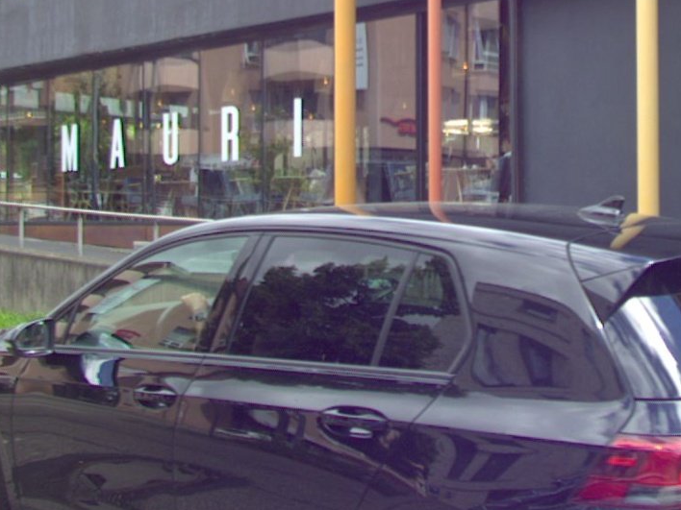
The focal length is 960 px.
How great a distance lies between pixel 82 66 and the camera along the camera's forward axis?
18037 millimetres

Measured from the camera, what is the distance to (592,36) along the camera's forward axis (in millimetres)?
10956

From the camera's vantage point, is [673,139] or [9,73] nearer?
[673,139]

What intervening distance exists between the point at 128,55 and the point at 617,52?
9.22 meters

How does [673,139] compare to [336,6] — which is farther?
[336,6]

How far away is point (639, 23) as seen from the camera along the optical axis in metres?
10.6

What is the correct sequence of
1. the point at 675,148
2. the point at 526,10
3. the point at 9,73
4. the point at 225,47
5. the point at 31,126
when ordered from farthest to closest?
the point at 31,126, the point at 9,73, the point at 225,47, the point at 526,10, the point at 675,148

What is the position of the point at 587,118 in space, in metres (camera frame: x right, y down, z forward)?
(2.94, -1.57, 11.09)

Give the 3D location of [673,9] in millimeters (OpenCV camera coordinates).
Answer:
(3730, -2659, 10284)

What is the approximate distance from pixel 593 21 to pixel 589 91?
816mm

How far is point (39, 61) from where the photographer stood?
18.0m

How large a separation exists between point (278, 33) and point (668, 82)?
6.26 metres

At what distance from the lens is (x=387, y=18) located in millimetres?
13005

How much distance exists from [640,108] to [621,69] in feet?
1.63

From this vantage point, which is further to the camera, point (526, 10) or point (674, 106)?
point (526, 10)

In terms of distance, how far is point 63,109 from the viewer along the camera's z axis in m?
42.6

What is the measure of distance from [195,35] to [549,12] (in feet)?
20.1

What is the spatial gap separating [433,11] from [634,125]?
3222 millimetres

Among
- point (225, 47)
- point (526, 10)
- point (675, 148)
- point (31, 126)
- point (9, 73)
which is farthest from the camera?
point (31, 126)

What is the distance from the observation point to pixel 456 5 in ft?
40.2

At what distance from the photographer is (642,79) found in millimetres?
9743

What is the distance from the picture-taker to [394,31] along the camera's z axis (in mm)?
14626

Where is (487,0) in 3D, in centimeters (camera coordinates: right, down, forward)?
(187, -312, 1182)
